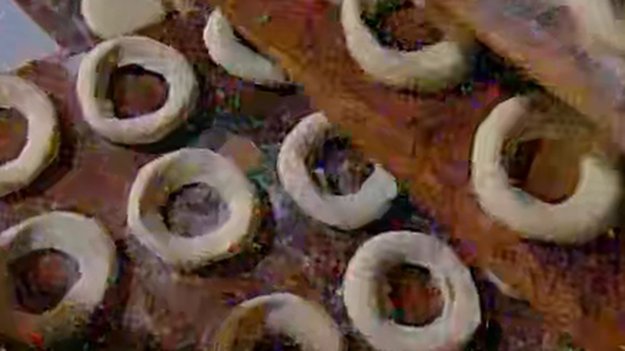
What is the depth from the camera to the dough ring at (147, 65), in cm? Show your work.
Edges: (75, 91), (199, 91)
Real size parallel to the image plane ~ 8.2 cm
Size in pixels = 199 - 75 = 124 px
Focal length ~ 970 px
Distance = focal length * real size / size in pixels = 970 * 8.2 / 124 = 64.1 cm
